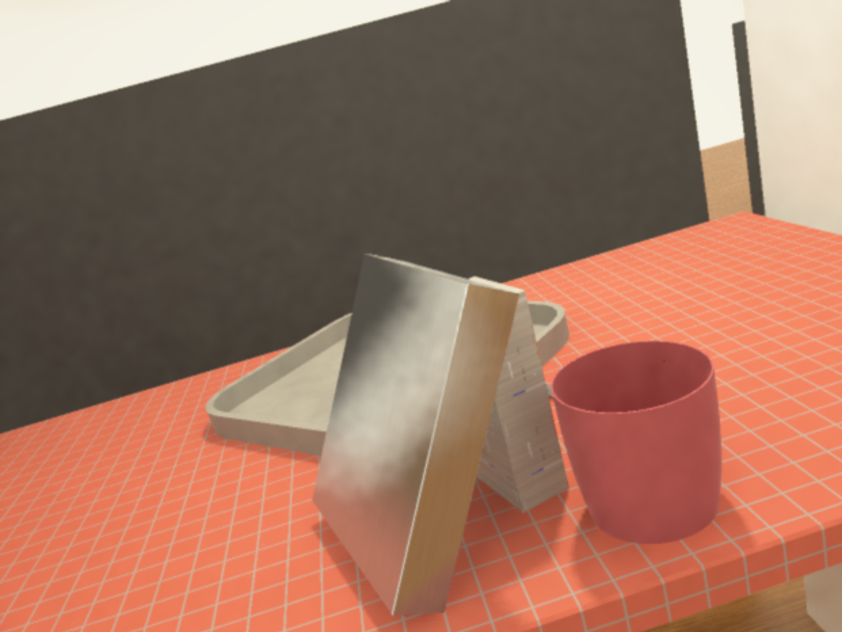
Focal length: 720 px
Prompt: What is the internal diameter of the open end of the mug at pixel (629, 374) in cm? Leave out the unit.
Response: 9

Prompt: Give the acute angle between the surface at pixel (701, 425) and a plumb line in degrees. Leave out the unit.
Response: 1

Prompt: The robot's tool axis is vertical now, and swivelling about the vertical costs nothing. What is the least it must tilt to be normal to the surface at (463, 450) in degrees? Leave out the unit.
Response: 90

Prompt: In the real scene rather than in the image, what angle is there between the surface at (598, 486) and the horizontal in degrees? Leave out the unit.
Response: 85

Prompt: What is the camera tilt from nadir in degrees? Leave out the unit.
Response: 72

